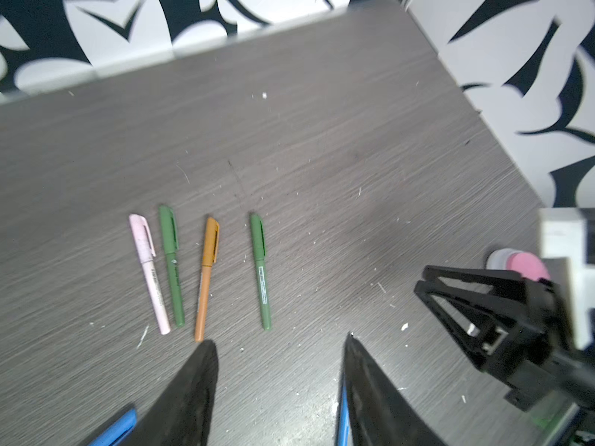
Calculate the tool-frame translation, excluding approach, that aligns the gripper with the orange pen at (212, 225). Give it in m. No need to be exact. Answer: Left 0.08 m and down 0.07 m.
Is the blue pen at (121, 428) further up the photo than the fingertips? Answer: No.
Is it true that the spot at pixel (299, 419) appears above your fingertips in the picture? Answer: No.
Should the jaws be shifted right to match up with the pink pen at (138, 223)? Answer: No.
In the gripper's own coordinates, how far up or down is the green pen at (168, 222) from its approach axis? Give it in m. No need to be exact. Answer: Down 0.06 m.
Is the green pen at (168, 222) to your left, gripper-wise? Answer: Yes.
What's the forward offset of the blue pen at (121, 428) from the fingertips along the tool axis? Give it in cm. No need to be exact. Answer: Approximately 8 cm.
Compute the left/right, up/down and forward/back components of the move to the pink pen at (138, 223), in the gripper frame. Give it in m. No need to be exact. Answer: Left 0.17 m, down 0.06 m and forward 0.21 m.
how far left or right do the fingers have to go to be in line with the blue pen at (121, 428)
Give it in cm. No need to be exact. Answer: Left 16 cm.
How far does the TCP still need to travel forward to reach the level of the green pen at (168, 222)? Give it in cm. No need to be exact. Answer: Approximately 22 cm.
